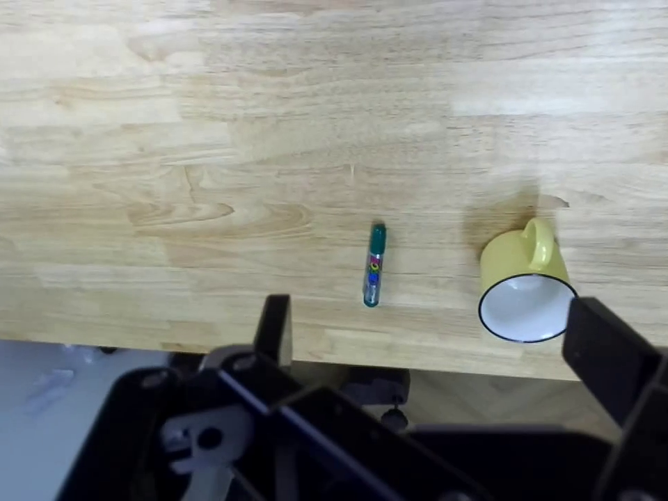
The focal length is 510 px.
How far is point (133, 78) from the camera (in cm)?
53.0
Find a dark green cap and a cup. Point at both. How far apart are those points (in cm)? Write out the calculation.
Dark green cap: at (377, 235), depth ≈ 57.9 cm
Cup: at (529, 293), depth ≈ 57.9 cm
Gap across the image ≈ 18.4 cm
Depth gap = 57.9 - 57.9 = 0.0 cm
Distance = √(gap across the image² + depth gap²) = √(18.4² + 0.0²) = 18.4 cm
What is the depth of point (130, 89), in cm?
53.8
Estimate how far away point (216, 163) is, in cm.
57.4
